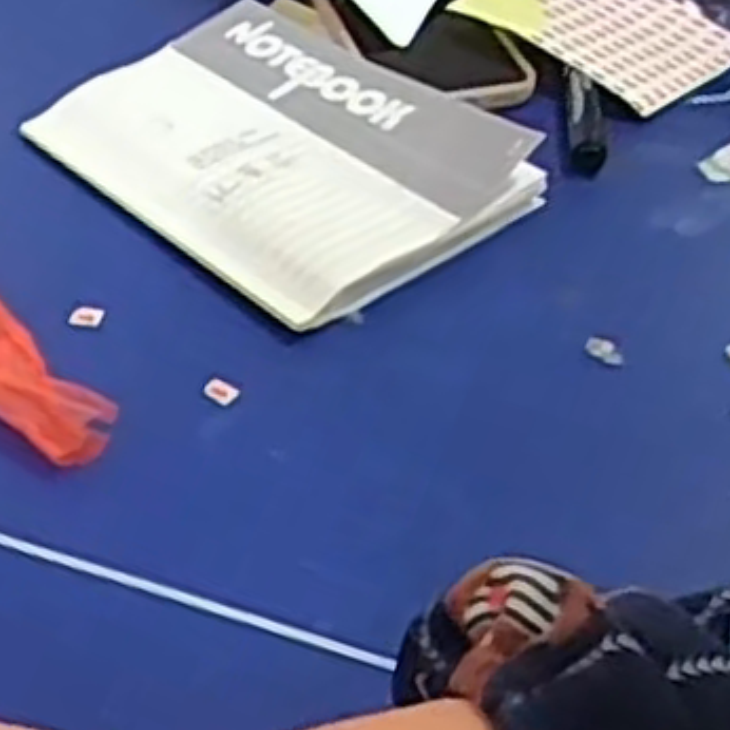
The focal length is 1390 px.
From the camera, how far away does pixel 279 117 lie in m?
0.623

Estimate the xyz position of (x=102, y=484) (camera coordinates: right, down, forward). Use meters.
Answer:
(-0.090, 0.041, 0.471)

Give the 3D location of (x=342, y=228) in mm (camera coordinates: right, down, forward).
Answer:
(-9, -55, 566)

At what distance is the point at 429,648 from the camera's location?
1.219ft

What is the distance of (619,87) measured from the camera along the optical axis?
664 mm

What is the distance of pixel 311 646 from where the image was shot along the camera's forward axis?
1.417 feet

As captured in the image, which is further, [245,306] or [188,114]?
[188,114]

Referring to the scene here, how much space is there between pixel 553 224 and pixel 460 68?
0.110m

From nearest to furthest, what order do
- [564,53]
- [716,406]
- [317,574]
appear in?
[317,574]
[716,406]
[564,53]

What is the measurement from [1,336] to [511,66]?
28.5cm

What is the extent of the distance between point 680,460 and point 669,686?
0.611 feet

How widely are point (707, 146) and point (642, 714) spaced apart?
37.3 cm

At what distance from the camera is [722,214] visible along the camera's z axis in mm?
606

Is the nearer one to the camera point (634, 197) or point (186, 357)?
point (186, 357)

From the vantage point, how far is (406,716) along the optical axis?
33.8cm

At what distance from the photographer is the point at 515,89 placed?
25.69 inches

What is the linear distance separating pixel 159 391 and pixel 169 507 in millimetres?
58

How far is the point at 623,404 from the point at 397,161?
152mm

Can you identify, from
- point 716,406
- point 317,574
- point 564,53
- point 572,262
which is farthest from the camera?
point 564,53

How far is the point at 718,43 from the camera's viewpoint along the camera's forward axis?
711mm

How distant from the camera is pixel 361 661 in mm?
429

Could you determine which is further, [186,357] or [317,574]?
[186,357]

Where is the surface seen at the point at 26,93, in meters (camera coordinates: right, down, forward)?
(-0.174, -0.140, 0.698)
